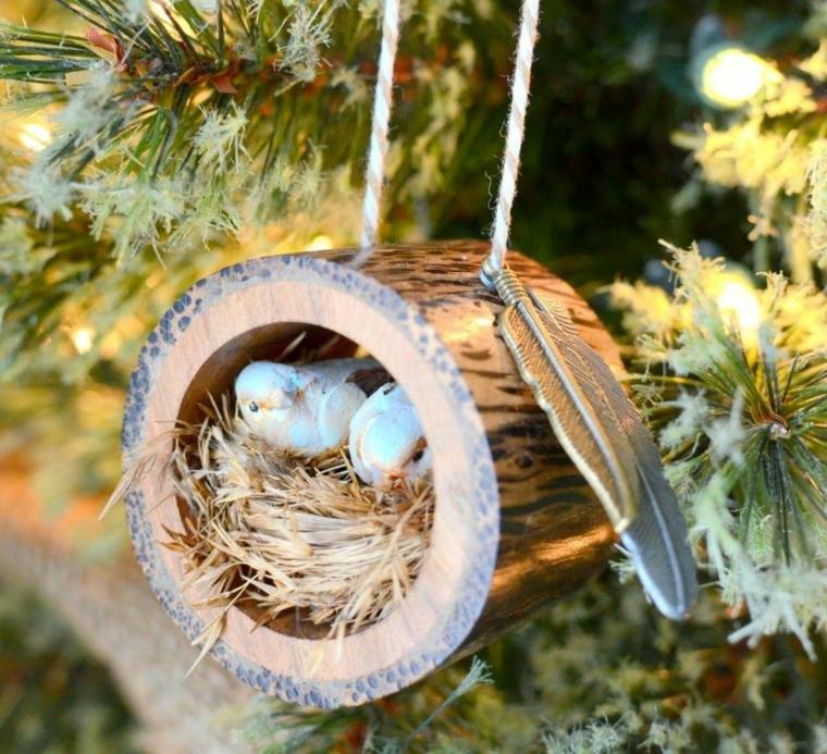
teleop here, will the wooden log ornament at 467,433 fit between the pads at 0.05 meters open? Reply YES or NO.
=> NO
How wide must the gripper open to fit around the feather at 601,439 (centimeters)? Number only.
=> 1.2
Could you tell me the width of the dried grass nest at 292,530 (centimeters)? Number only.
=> 4.2
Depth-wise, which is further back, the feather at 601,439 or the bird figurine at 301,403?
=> bird figurine
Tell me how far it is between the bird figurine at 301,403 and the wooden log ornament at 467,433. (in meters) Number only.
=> 0.046
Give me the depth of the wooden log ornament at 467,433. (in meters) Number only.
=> 0.208
